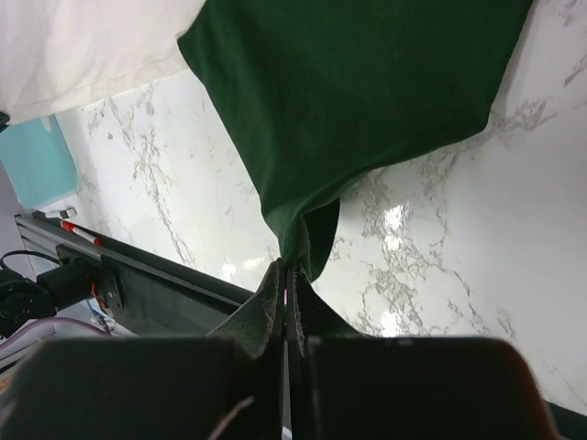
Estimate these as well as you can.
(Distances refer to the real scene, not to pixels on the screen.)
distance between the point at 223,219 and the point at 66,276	13 in
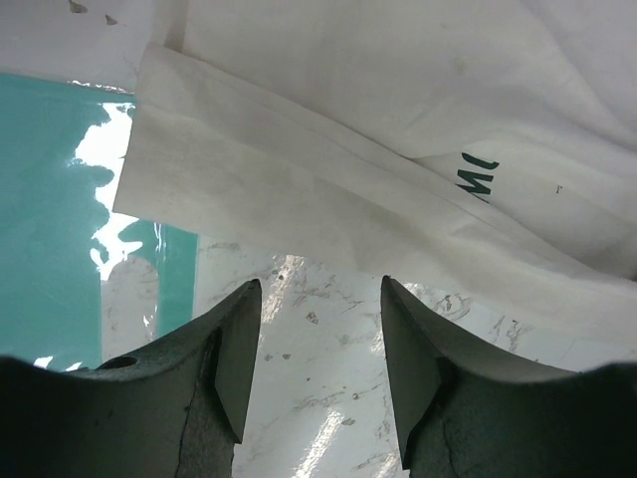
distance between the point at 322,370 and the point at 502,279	6 in
